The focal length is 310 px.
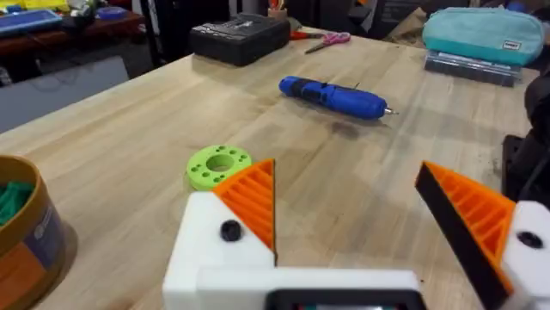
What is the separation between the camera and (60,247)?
0.996 feet

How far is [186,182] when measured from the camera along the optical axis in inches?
16.57

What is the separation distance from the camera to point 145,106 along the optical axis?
0.582 meters

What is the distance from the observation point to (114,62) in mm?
1483

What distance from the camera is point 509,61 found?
26.99 inches

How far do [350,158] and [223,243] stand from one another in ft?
1.225

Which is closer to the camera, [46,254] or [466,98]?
[46,254]

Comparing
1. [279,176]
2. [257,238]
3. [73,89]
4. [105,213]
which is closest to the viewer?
[257,238]

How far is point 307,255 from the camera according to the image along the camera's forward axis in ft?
1.102

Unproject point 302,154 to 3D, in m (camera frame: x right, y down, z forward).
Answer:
(0.046, -0.006, 0.475)

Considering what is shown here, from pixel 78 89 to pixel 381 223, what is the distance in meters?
1.492

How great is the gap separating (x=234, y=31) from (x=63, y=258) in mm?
608

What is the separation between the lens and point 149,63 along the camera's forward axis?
238.3 centimetres

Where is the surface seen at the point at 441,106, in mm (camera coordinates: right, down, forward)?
(327, -100, 607)

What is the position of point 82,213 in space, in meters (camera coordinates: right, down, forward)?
(-0.227, 0.066, 0.373)

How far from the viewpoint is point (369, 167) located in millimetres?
455

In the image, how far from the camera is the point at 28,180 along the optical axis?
306 mm

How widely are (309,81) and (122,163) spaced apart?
14.04 inches

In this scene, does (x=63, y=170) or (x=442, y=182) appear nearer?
(x=442, y=182)

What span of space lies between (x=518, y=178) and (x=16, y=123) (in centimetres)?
163.9

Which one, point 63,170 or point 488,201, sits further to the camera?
point 63,170

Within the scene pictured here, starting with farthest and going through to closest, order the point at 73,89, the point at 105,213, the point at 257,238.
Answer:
the point at 73,89 → the point at 105,213 → the point at 257,238

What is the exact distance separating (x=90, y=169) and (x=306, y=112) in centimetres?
36.1
